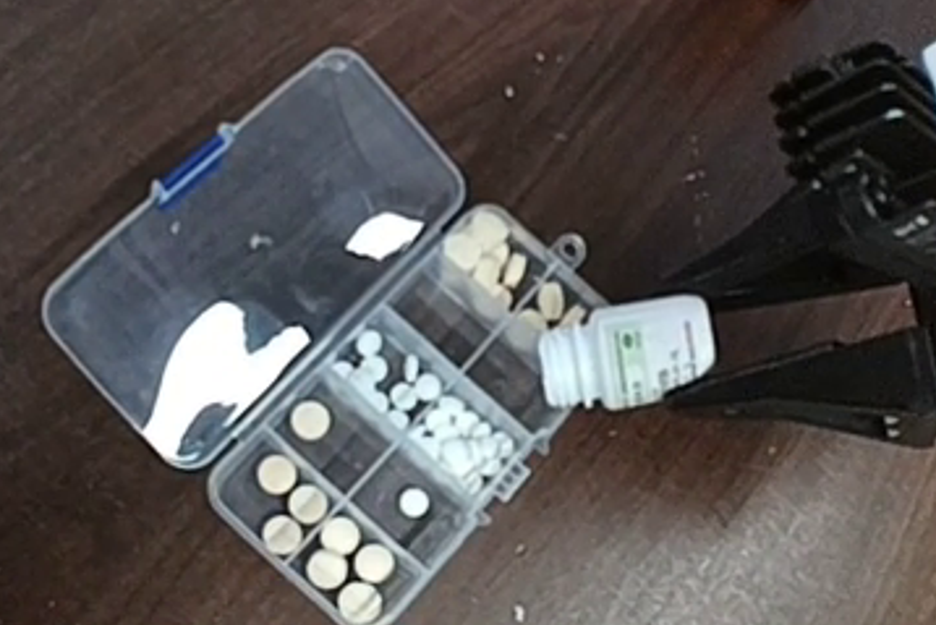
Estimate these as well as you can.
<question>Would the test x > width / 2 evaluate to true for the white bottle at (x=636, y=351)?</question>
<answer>yes</answer>
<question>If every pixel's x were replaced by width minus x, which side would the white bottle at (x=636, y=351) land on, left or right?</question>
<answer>left</answer>
